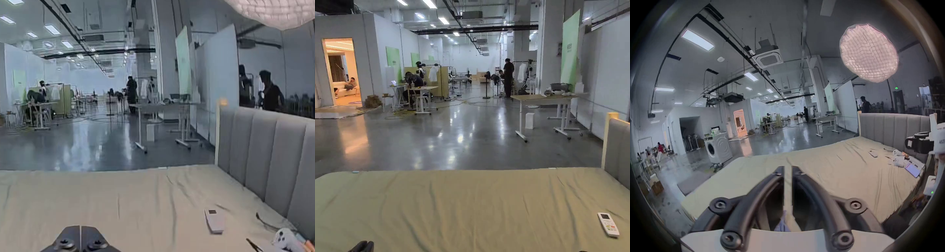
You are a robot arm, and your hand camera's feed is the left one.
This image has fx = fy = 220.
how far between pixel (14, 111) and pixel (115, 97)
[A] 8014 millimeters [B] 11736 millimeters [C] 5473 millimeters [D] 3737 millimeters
D
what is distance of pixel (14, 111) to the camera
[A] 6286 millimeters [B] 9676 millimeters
A
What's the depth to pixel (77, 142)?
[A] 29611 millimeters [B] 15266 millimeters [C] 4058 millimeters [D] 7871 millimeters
C
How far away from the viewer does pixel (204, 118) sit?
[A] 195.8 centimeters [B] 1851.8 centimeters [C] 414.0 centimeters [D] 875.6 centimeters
C
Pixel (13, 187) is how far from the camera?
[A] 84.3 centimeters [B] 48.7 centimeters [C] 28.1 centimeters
A
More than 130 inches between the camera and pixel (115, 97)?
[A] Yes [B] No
A
